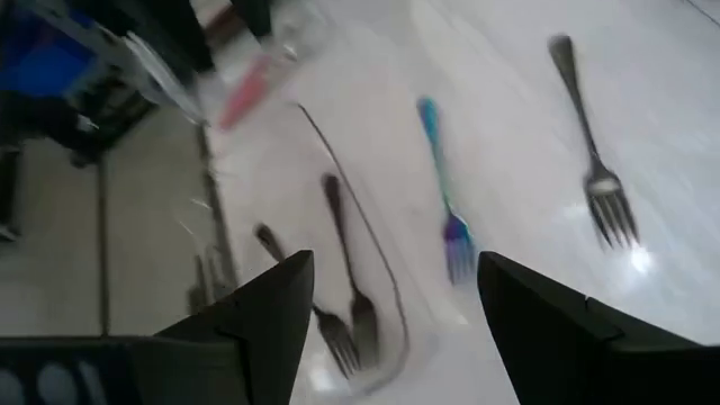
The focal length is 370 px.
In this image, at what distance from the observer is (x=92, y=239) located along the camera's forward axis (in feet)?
6.762

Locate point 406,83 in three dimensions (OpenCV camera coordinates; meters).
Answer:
(0.049, -0.139, 0.420)

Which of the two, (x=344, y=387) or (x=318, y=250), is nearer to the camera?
(x=344, y=387)

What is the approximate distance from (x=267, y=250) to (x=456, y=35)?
328 mm

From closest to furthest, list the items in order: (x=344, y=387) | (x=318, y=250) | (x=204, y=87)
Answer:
(x=344, y=387) → (x=318, y=250) → (x=204, y=87)

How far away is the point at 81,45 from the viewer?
195.4 centimetres

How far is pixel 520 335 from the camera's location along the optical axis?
3.33 inches

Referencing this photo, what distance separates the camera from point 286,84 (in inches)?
20.23

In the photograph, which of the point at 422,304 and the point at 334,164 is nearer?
the point at 422,304

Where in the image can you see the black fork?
(591, 146)

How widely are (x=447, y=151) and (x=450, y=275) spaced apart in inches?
4.92

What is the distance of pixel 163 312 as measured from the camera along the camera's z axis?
1.512 meters

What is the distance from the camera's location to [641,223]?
0.272 m

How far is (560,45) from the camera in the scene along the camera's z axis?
0.349 metres

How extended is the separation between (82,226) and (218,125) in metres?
2.176

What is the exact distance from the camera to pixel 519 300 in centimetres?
8.4

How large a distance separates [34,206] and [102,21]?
2797 mm

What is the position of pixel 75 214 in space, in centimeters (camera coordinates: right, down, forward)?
(-178.3, 5.9, 223.2)
